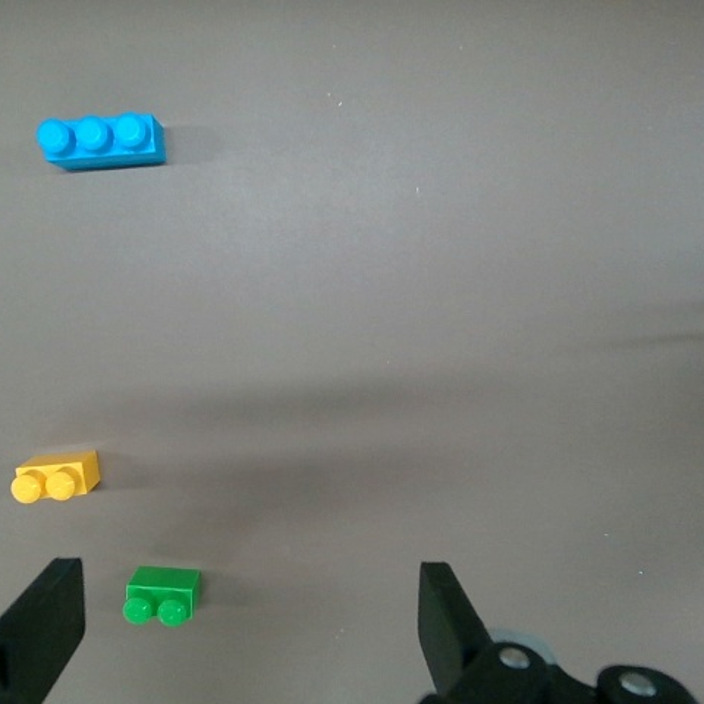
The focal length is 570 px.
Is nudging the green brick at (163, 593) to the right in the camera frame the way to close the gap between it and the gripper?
yes
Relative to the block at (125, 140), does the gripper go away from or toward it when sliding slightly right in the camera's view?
away from
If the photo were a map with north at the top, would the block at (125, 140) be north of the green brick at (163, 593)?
yes
